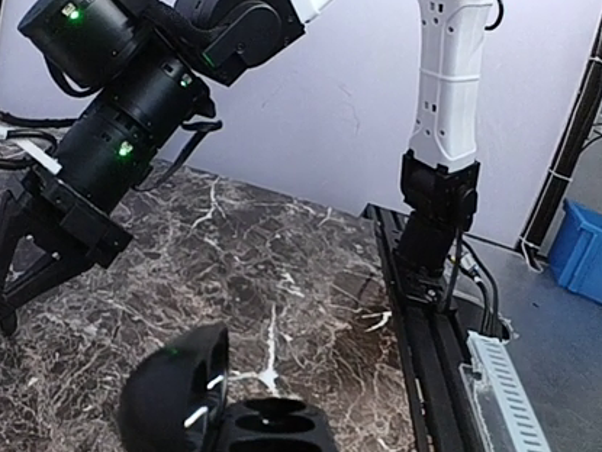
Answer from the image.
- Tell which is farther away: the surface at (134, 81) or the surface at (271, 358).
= surface at (271, 358)
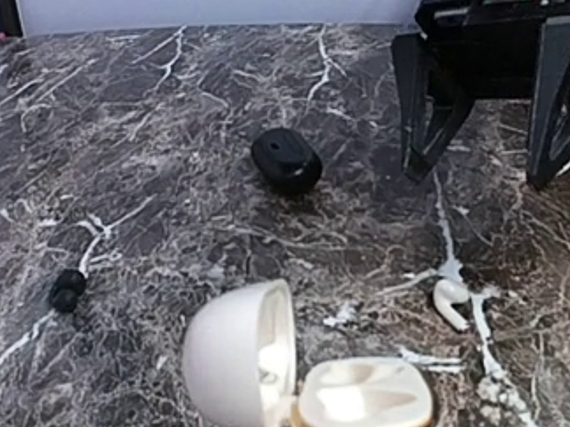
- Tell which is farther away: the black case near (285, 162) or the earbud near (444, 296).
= black case
